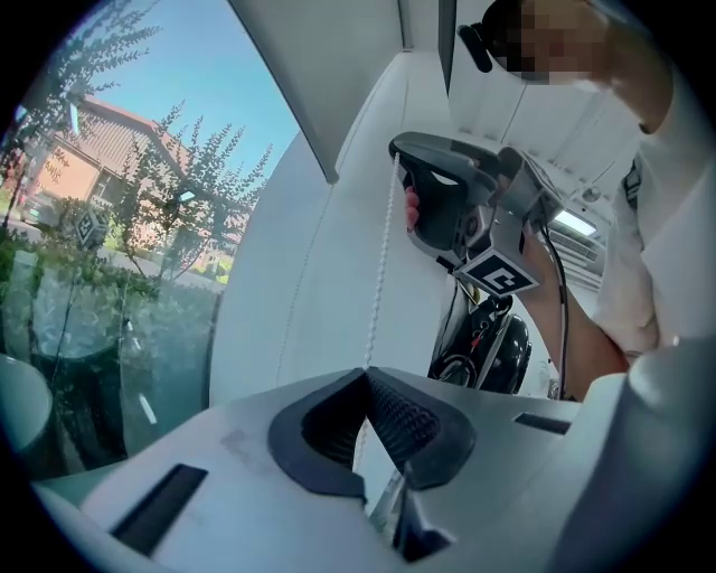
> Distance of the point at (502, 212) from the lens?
3.9 in
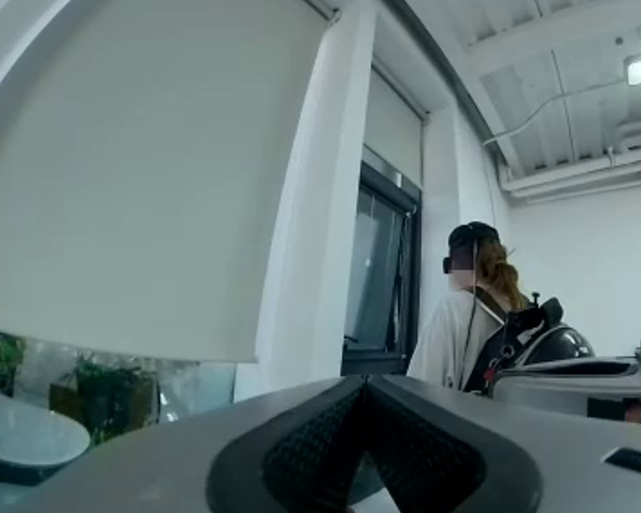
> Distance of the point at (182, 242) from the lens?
22.9 in
